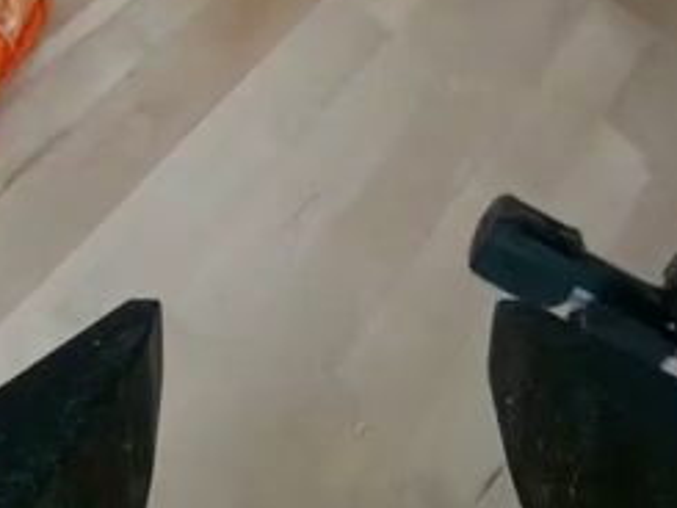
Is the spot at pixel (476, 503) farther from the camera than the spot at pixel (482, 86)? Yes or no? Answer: No
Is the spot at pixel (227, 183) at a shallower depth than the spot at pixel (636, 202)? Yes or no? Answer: Yes
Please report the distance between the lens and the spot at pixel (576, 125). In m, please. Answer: 0.598 meters
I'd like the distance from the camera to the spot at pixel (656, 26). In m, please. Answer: 0.664 meters
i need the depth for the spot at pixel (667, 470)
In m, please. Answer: 0.074 meters
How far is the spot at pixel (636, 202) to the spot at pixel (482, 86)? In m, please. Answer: 0.123 meters
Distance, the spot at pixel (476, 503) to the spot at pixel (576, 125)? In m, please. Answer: 0.258 meters
